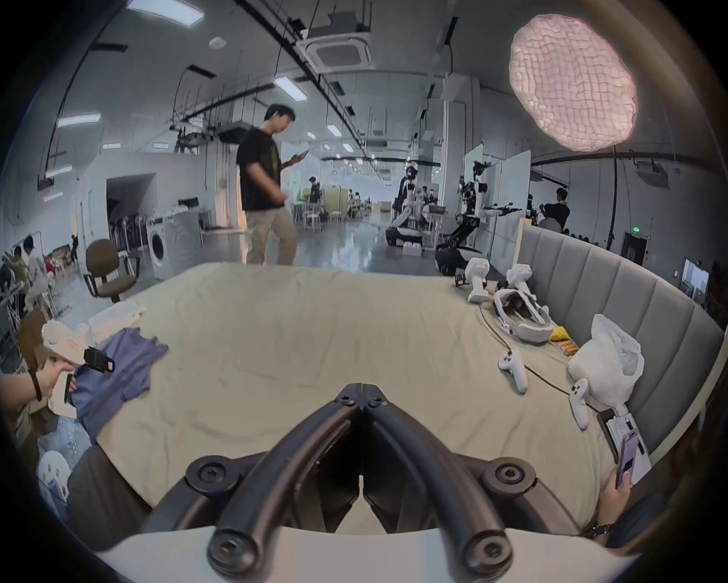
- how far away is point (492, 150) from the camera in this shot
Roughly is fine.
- About 5.3 m
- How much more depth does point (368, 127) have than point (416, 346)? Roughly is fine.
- About 5.9 m
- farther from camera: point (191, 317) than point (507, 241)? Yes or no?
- No
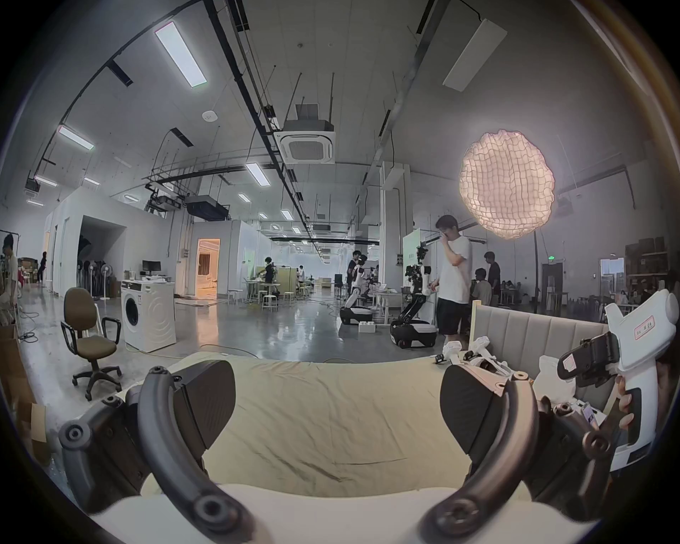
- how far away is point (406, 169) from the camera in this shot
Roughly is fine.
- About 6.4 m
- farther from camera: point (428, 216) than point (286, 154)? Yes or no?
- Yes
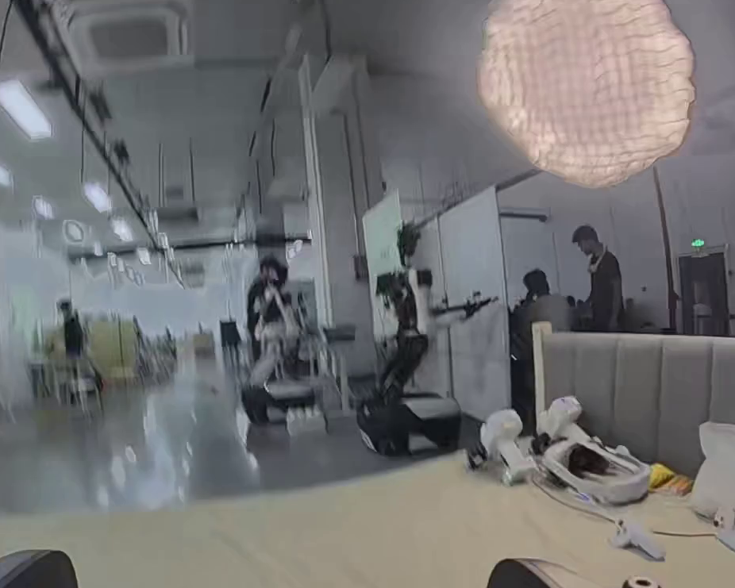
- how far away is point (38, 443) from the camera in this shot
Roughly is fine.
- About 3.3 m
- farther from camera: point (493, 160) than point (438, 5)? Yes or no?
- Yes
